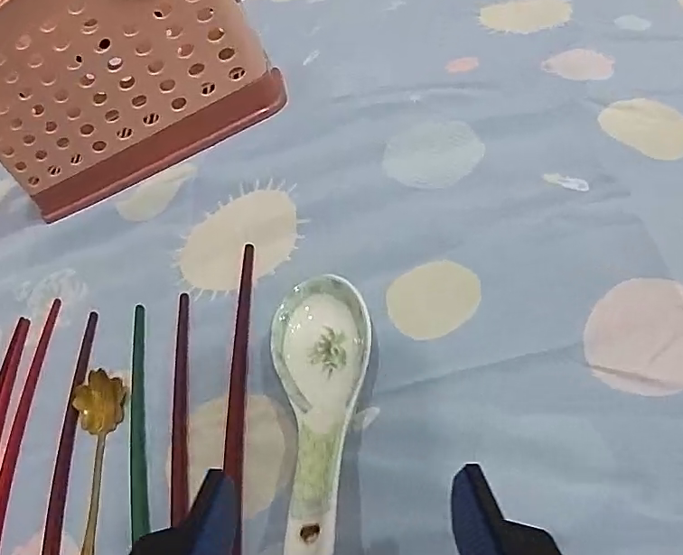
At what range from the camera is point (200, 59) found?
11.74 inches

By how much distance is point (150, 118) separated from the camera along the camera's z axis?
31.6 cm

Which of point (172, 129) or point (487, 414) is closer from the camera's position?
point (487, 414)

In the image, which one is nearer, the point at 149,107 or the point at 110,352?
the point at 110,352

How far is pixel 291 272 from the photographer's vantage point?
237mm

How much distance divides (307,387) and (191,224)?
128mm

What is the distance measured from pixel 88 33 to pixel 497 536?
30.4 centimetres

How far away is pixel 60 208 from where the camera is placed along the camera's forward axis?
13.64 inches

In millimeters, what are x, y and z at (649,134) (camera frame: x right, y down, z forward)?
(140, -70, 225)

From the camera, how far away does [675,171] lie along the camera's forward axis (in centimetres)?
20.6

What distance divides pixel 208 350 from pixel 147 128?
16.6cm

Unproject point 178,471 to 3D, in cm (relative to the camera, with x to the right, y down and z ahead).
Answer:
(-5.9, 6.9, 18.8)

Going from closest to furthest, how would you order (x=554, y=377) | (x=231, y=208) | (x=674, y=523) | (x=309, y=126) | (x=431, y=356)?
1. (x=674, y=523)
2. (x=554, y=377)
3. (x=431, y=356)
4. (x=231, y=208)
5. (x=309, y=126)

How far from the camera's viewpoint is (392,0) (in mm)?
397

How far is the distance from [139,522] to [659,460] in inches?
6.94

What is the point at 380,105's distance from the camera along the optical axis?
29.7 cm

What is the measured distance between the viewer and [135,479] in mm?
192
